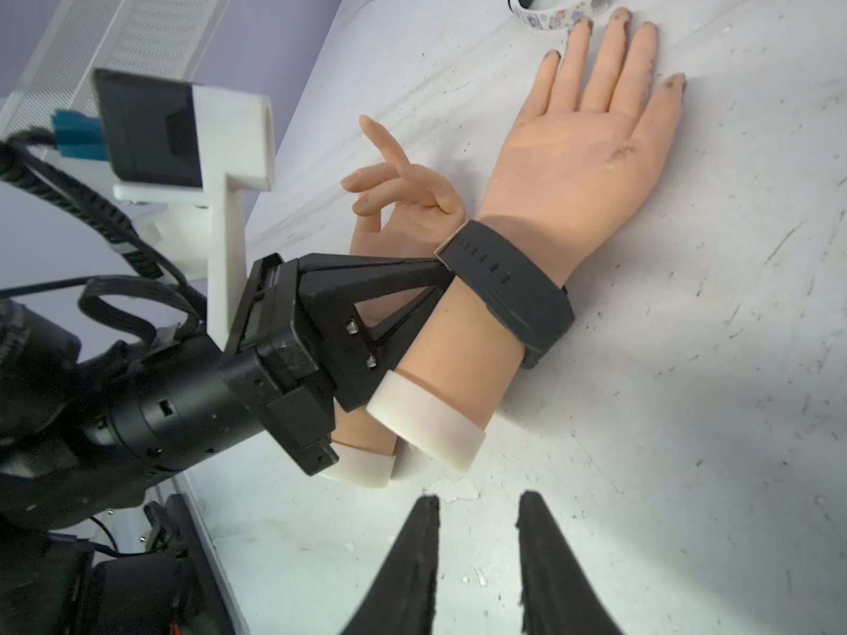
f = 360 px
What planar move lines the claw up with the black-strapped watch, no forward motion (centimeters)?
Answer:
right: 1.9 / up: 2.8
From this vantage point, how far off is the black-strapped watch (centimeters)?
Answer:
14.3
